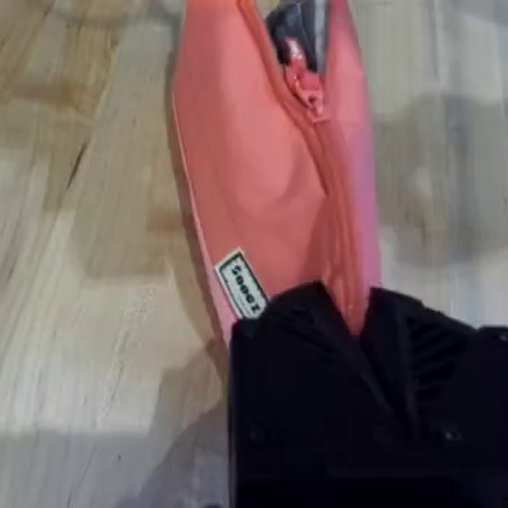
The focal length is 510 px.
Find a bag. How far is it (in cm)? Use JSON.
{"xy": [271, 117], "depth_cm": 22.4}
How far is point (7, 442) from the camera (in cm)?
21.8
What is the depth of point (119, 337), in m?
0.248
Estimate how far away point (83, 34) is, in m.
0.321
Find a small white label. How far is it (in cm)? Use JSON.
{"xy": [246, 295], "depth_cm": 22.8}
